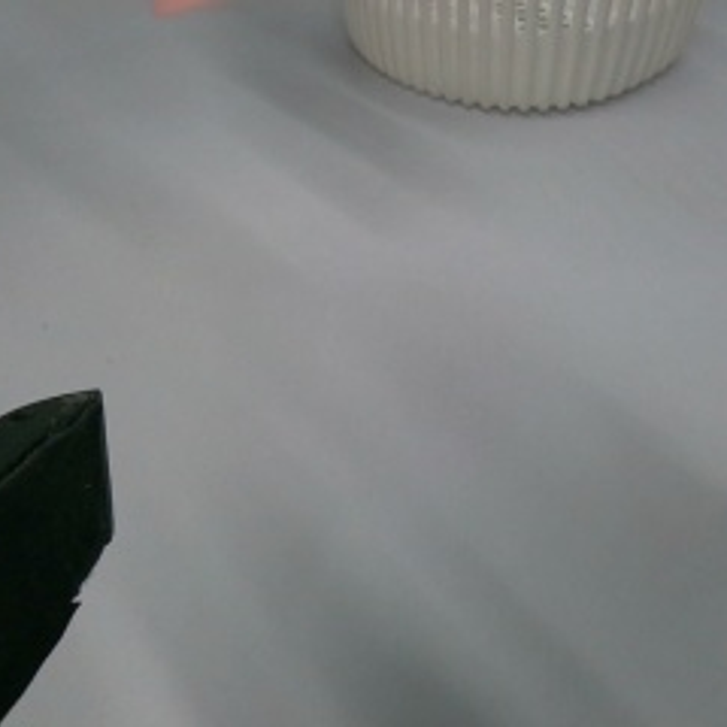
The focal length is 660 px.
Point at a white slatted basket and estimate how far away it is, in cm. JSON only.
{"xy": [495, 53], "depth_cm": 22.9}
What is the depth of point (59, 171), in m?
0.262
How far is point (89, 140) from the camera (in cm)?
27.4
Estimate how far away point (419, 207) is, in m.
0.222
